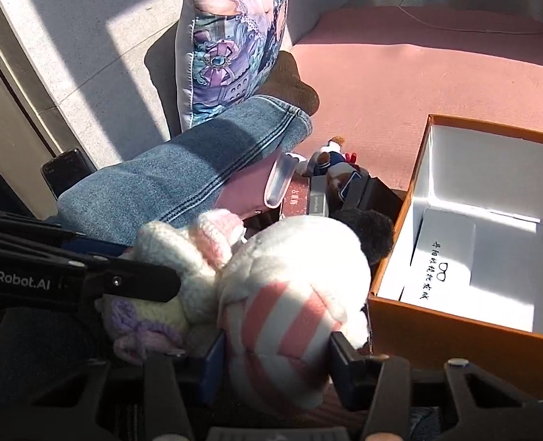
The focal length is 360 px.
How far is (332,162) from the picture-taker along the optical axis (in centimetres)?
40.7

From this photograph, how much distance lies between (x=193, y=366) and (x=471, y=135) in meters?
0.327

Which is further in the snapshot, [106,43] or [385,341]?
[106,43]

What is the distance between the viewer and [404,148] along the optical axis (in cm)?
48.0

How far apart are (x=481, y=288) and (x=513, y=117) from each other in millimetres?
336

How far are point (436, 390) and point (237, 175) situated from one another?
1.180 ft

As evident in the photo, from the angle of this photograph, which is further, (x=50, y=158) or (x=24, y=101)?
(x=50, y=158)

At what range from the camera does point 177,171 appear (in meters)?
0.387

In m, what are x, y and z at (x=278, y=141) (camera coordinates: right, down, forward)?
(0.010, -0.115, 0.524)

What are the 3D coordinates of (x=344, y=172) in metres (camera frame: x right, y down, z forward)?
(0.076, -0.050, 0.376)

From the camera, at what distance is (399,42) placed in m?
0.762

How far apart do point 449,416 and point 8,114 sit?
571 mm

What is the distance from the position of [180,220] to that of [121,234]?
7.9cm

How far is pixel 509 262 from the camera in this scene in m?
0.311

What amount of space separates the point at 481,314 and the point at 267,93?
45.5cm

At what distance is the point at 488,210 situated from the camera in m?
0.359

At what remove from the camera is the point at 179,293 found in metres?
0.185

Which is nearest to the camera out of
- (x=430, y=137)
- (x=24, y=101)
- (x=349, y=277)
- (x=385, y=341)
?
(x=349, y=277)

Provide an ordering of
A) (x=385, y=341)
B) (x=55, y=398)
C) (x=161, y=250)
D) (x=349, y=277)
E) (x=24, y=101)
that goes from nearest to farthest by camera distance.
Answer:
(x=55, y=398)
(x=349, y=277)
(x=161, y=250)
(x=385, y=341)
(x=24, y=101)

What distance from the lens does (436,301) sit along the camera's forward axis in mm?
280

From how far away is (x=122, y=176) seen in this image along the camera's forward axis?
35.1 cm

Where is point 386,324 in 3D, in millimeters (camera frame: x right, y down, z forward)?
(76, 68, 224)

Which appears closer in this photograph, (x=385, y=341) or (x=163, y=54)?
(x=385, y=341)
